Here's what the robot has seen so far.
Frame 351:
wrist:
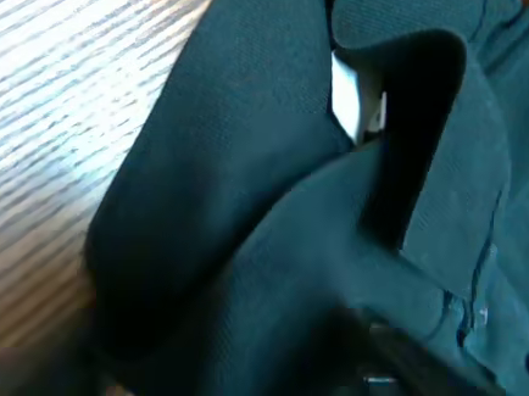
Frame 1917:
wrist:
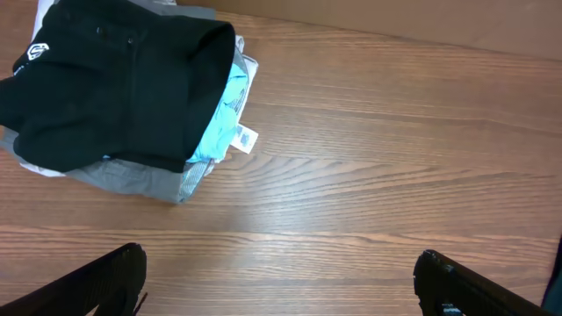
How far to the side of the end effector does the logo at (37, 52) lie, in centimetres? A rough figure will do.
26 left

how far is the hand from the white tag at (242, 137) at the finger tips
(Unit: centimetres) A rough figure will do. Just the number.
38

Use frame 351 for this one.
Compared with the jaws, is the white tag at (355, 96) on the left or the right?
right

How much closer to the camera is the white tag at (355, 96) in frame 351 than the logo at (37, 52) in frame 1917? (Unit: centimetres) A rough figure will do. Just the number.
18

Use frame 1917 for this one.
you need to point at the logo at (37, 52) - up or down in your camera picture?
up

